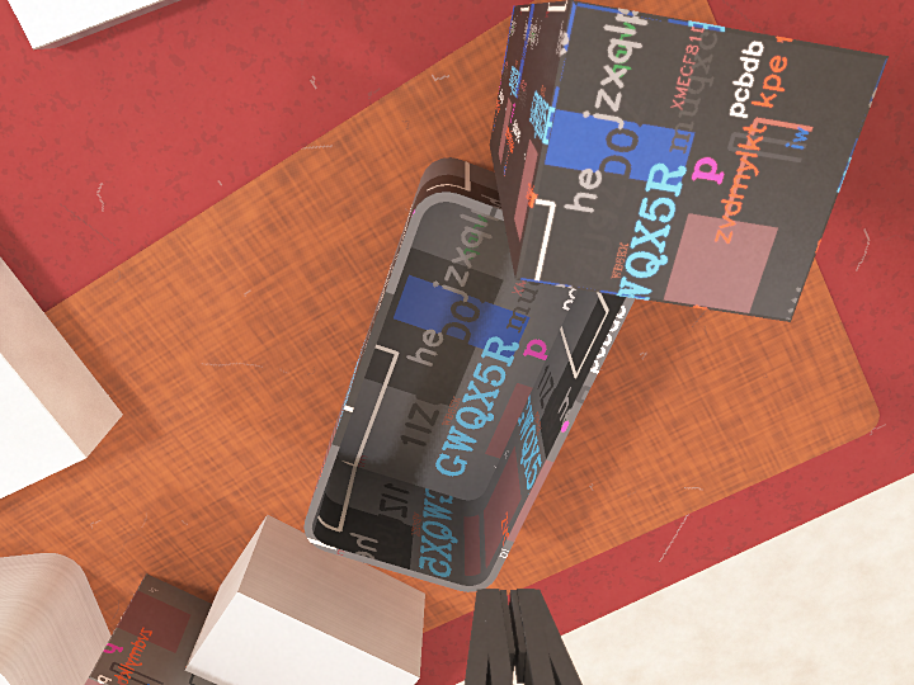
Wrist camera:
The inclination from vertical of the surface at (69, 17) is 90 deg.
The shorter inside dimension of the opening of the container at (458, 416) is 7.4 centimetres.
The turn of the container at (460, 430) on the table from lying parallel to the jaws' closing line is 71 deg.
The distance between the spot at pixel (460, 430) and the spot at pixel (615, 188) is 21.6 centimetres.
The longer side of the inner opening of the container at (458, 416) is 14.6 centimetres.
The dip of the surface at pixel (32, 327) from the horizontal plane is 90 deg.
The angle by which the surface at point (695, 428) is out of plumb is 90 deg.
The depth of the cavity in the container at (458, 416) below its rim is 5.8 centimetres.
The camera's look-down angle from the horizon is 66 deg.
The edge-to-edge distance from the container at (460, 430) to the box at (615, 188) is 0.9 centimetres.
